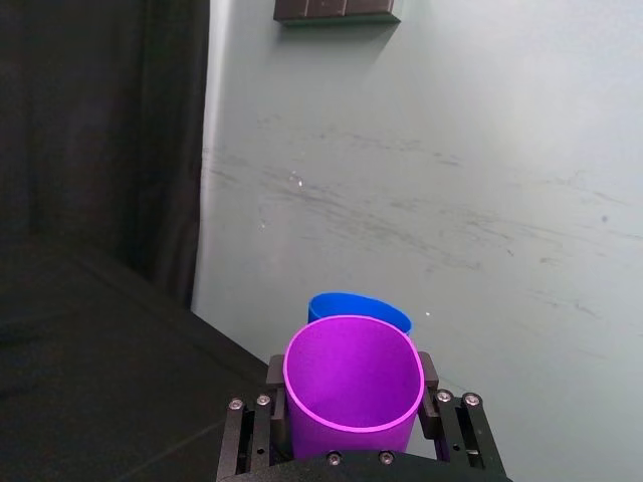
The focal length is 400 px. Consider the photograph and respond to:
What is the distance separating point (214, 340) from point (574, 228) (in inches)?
19.14

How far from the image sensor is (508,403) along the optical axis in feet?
1.882

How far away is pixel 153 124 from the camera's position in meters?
0.841

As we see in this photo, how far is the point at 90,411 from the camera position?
354mm

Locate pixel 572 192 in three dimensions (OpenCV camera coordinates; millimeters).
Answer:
(322, -64, 503)

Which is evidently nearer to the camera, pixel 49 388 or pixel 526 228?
pixel 49 388

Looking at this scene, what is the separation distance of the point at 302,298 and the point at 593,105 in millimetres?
579

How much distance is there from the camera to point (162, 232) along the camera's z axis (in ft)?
3.047

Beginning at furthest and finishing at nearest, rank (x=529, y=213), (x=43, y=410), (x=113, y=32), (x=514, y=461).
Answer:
(x=113, y=32) > (x=514, y=461) > (x=529, y=213) > (x=43, y=410)

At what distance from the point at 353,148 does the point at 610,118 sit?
1.242ft

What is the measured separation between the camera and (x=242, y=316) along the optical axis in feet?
3.136

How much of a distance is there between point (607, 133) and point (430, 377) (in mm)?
484

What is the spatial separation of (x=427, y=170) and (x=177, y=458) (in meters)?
0.509

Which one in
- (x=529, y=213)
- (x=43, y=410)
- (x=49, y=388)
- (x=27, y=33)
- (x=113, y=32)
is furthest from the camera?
(x=113, y=32)

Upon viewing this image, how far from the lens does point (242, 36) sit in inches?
34.73

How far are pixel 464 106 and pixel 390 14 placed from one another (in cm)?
19.4

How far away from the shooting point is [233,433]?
0.416ft

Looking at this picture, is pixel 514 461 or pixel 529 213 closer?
pixel 529 213

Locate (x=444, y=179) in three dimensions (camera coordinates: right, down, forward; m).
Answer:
(0.190, -0.097, 0.609)

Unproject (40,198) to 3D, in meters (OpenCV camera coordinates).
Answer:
(-0.523, -0.081, 0.731)

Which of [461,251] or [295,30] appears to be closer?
[461,251]

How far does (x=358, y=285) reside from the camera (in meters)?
0.730

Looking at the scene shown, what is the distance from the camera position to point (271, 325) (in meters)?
0.892
